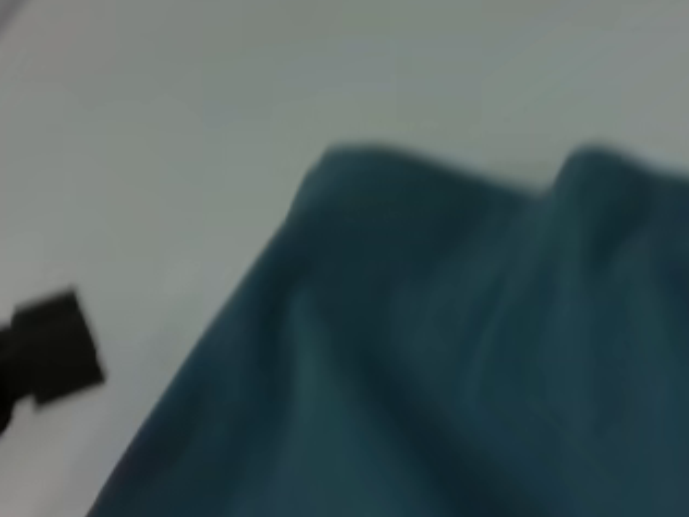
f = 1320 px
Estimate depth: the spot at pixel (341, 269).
~40.3 centimeters
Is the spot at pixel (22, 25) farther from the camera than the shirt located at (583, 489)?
Yes
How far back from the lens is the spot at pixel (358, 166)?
~43.7 centimeters
